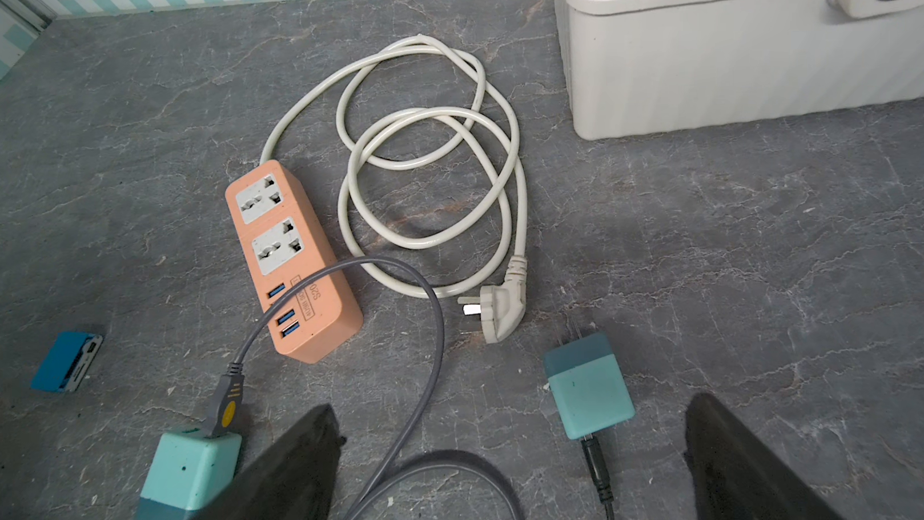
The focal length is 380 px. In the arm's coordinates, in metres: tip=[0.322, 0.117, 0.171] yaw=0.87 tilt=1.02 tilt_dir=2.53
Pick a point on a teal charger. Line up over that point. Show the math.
Teal charger: pixel (589, 388)
Spot straight below the gripper: (543, 455)
Offset right in the picture: about 0.029 m
Offset up in the picture: about 0.031 m
Picture right, in the arm's axes = (cos(yaw), sin(yaw)) = (cos(0.87), sin(0.87)) = (0.645, 0.764)
Picture up, in the arm's axes = (-sin(yaw), cos(yaw)) = (-0.764, 0.645)
Move = offset right * picture right + offset up * picture up = 0.029 * (0.645, 0.764) + 0.031 * (-0.764, 0.645) = (-0.005, 0.042) m
New position = tip + move = (0.322, 0.117) + (-0.005, 0.042) = (0.317, 0.159) m
Length of the move = sqrt((-0.005)^2 + 0.042^2) = 0.042 m
Already lined up (within 0.02 m)? 0.042 >= 0.02, so no
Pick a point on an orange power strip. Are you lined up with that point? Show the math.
Orange power strip: pixel (284, 240)
Spot straight below the gripper: (543, 455)
Offset right in the picture: about -0.190 m
Offset up in the picture: about 0.129 m
Picture right, in the arm's axes = (cos(yaw), sin(yaw)) = (cos(0.87), sin(0.87)) = (0.645, 0.764)
Picture up, in the arm's axes = (-sin(yaw), cos(yaw)) = (-0.764, 0.645)
Move = offset right * picture right + offset up * picture up = -0.190 * (0.645, 0.764) + 0.129 * (-0.764, 0.645) = (-0.221, -0.062) m
New position = tip + move = (0.322, 0.117) + (-0.221, -0.062) = (0.101, 0.055) m
Length of the move = sqrt((-0.221)^2 + (-0.062)^2) = 0.230 m
Lined up (within 0.02 m)? 0.230 >= 0.02, so no
